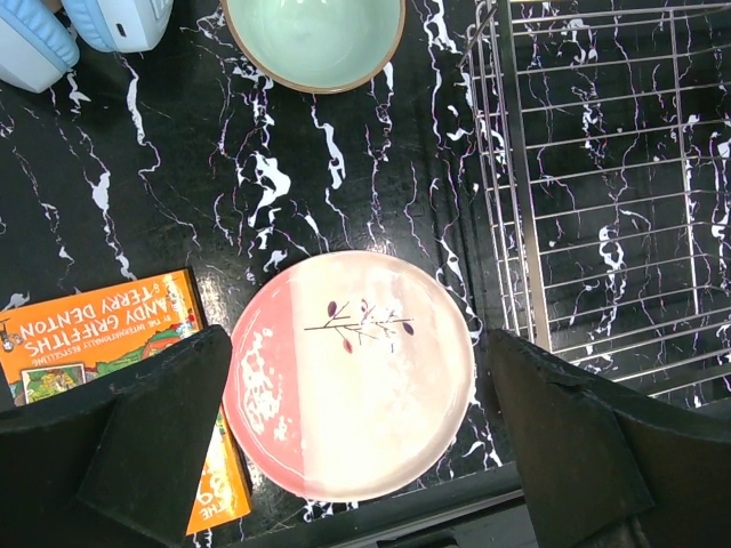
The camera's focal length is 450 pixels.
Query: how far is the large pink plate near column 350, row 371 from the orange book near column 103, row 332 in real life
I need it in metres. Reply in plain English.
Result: Measured point to point, the orange book near column 103, row 332 and the large pink plate near column 350, row 371 are 0.186 m apart.
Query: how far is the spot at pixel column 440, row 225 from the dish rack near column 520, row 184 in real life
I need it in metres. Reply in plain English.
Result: Measured point to point, the dish rack near column 520, row 184 and the spot at pixel column 440, row 225 are 0.110 m apart.
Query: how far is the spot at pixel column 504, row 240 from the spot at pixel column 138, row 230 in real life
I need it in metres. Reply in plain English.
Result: Measured point to point, the spot at pixel column 138, row 230 and the spot at pixel column 504, row 240 are 0.299 m apart.
